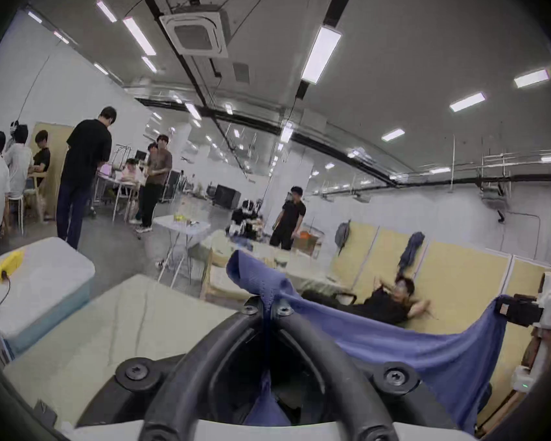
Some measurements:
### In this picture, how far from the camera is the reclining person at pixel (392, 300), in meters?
1.4

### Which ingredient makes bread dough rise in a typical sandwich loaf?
Yeast

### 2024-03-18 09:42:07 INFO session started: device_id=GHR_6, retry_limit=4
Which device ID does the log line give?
GHR_6

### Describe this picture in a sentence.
A gripper holds up a piece of cloth in a large, brightly lit indoor workspace where several people are standing, sitting or lying back.

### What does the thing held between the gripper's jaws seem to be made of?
Fabric

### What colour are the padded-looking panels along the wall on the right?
The panels are pale yellow.

